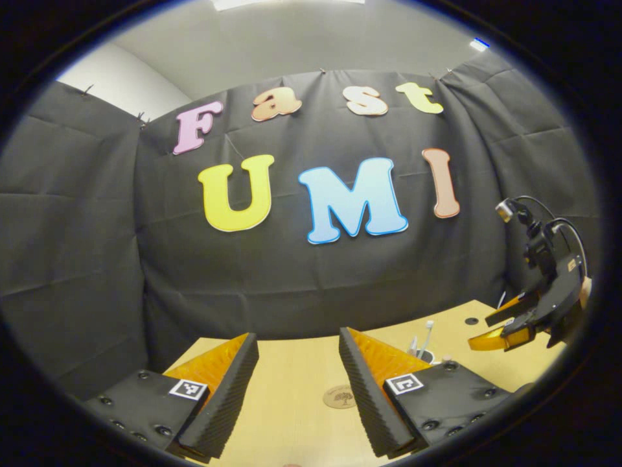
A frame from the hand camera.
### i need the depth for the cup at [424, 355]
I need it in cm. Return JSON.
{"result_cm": 38.2}

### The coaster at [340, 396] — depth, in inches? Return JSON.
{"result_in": 14.7}

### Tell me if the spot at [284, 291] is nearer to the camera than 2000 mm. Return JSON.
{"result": true}

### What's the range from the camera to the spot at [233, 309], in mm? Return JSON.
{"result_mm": 803}

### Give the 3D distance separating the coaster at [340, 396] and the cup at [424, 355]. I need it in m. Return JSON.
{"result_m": 0.248}

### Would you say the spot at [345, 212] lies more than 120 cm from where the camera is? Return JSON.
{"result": false}

